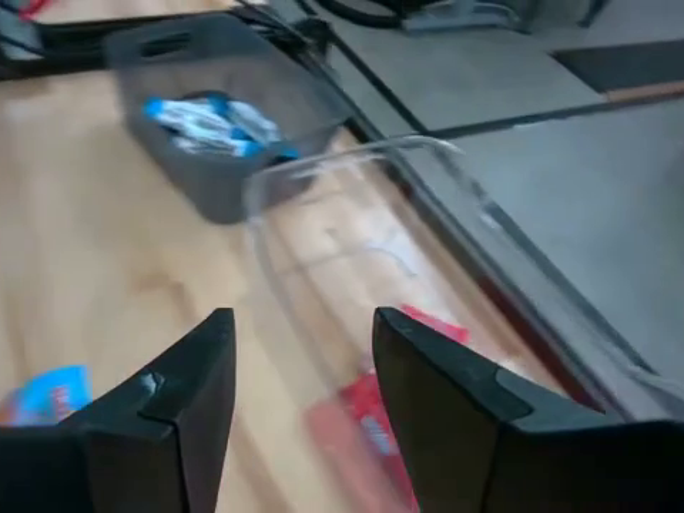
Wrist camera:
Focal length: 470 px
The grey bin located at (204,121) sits 37.3 cm from the gripper's fingertips.
